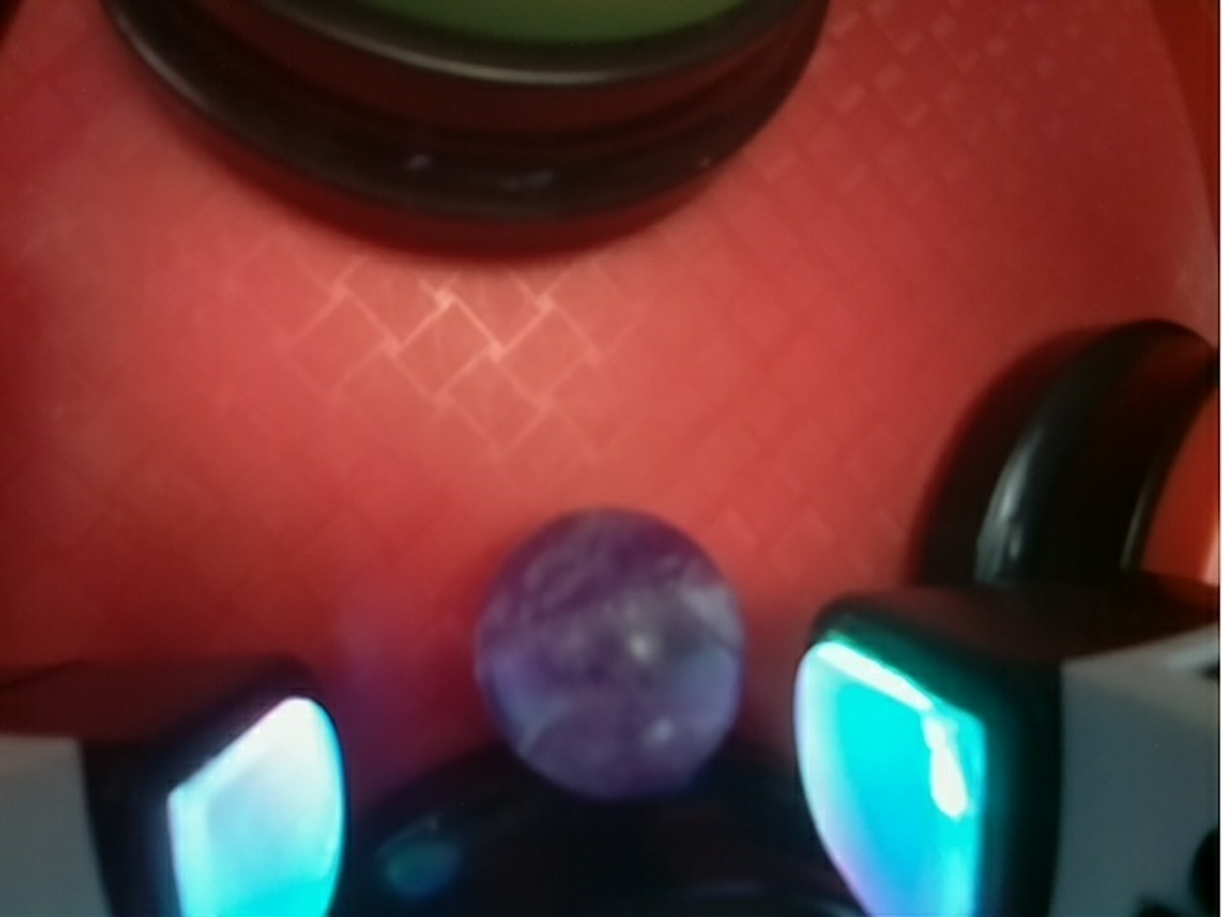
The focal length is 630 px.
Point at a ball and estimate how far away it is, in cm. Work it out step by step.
Pixel: (608, 639)
Endpoints: (550, 780), (675, 530)
Span in the image = √((675 − 550)² + (780 − 530)²) = 280 px
True span ≈ 2.4 cm
Distance = focal length × true span / span in the image = 630 × 2.4 / 280 = 5.4 cm
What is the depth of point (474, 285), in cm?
7.1
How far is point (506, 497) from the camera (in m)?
0.072
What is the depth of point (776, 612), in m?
0.081
